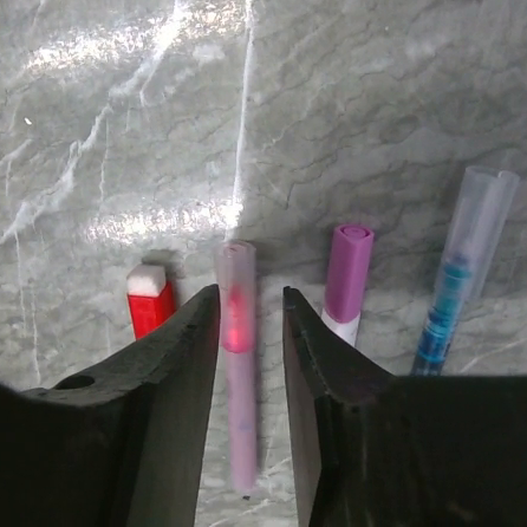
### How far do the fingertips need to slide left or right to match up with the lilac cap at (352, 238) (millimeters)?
32 mm right

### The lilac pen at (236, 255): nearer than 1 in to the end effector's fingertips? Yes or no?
yes

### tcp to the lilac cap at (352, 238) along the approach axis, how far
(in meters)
roughly 0.011 m

